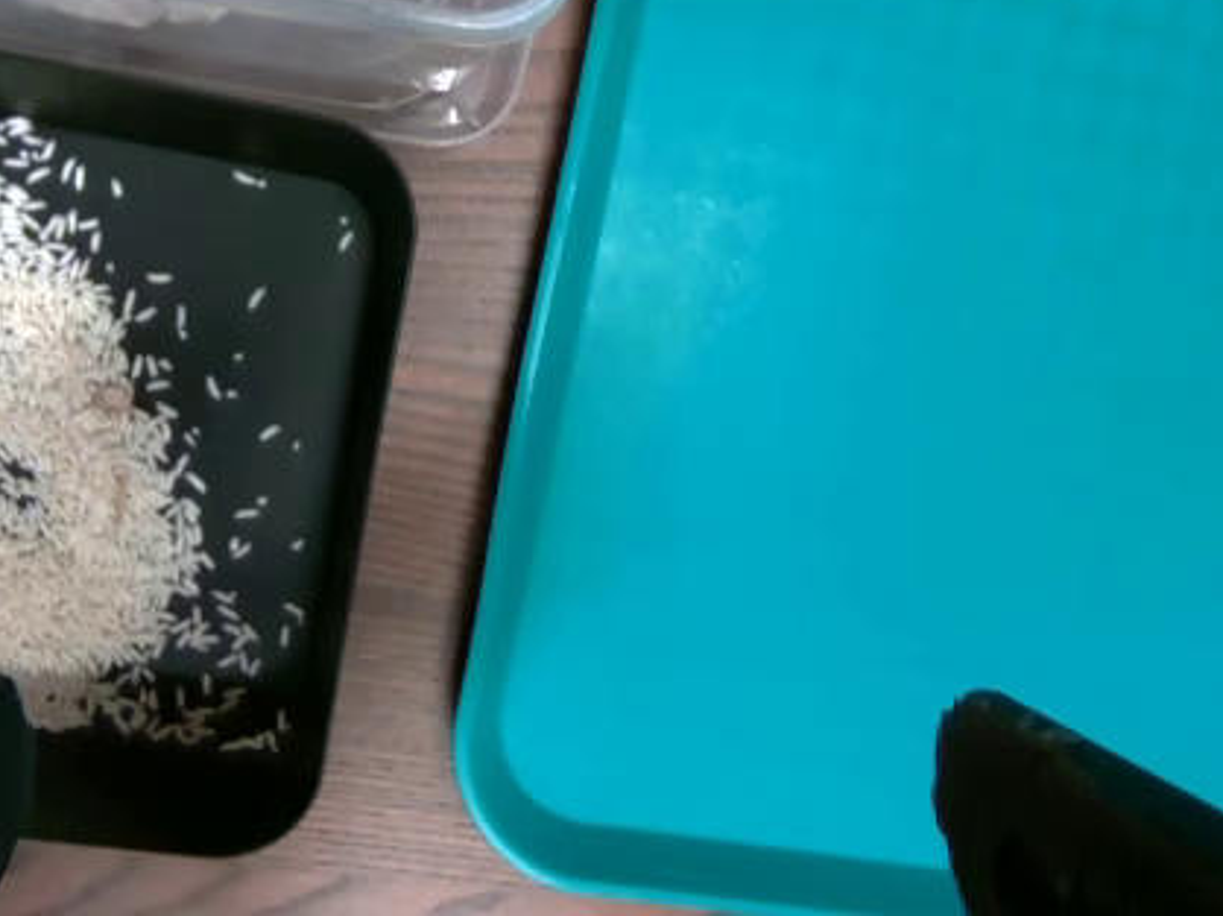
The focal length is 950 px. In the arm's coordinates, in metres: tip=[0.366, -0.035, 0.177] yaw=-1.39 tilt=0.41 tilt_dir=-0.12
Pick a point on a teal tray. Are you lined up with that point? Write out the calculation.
Teal tray: pixel (969, 414)
Going straight down, the gripper lands at: (402, 465)
Offset right in the picture ≈ 0.177 m
Offset up in the picture ≈ 0.015 m
Picture right, in the arm's axes = (cos(yaw), sin(yaw)) = (cos(-1.39), sin(-1.39)) = (0.180, -0.984)
Picture up, in the arm's axes = (-sin(yaw), cos(yaw)) = (0.984, 0.180)
Move = offset right × picture right + offset up × picture up = 0.177 × (0.180, -0.984) + 0.015 × (0.984, 0.180) = (0.047, -0.171) m
Goal = tip + move = (0.366, -0.035) + (0.047, -0.171) = (0.413, -0.206) m
Length of the move = √(0.047² + (-0.171)²) = 0.177 m
Lined up (within 0.02 m)? 0.177 ≥ 0.02, so no
